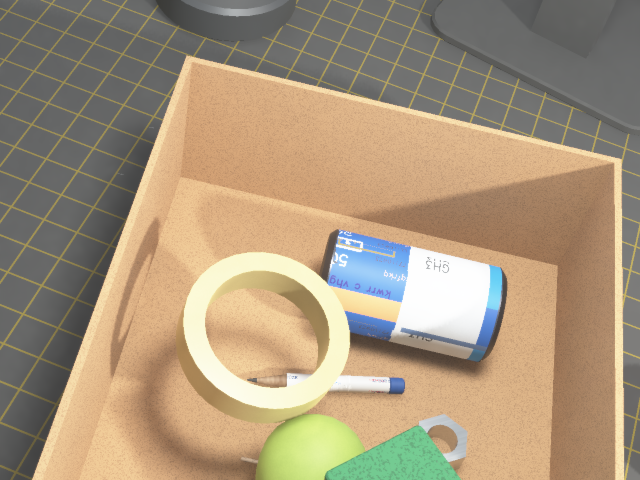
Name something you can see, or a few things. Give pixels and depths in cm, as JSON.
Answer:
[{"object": "can", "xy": [416, 295], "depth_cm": 72.7}]

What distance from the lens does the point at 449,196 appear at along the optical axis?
0.80 meters

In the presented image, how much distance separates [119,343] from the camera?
714mm

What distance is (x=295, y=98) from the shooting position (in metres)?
0.76

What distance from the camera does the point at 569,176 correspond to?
2.521 feet

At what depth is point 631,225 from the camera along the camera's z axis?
884 millimetres

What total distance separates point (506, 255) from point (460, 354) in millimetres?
122

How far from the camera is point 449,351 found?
74.6 cm

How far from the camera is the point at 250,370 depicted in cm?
74.2

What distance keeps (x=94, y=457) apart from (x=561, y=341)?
0.33 metres

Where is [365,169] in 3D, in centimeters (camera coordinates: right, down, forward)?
(3.2, -5.0, 79.6)

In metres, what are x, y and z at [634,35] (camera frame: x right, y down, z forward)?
(0.285, -0.186, 1.016)

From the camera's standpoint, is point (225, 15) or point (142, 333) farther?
point (225, 15)

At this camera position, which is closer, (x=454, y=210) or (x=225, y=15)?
(x=454, y=210)

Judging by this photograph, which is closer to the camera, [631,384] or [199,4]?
[631,384]

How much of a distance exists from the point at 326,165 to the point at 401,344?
0.14 m

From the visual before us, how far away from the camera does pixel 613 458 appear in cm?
61.3

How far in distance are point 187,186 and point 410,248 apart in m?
0.18
